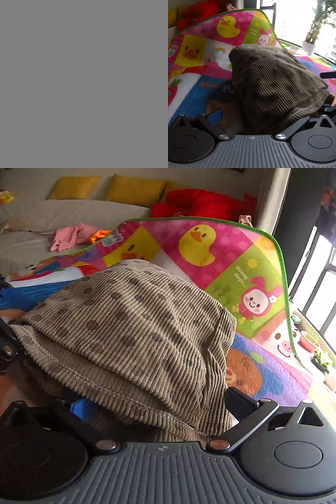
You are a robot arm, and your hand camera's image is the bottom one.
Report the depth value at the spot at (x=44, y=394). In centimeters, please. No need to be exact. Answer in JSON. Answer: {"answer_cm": 13}
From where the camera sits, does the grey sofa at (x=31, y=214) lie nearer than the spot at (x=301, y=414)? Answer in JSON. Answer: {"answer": false}
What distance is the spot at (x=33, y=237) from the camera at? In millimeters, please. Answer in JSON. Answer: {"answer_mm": 870}
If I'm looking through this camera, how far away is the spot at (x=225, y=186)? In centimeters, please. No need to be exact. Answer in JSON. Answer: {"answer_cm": 95}
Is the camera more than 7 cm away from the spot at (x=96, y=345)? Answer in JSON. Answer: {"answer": true}
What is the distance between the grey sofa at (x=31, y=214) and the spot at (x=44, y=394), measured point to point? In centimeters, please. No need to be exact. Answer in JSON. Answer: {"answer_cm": 175}
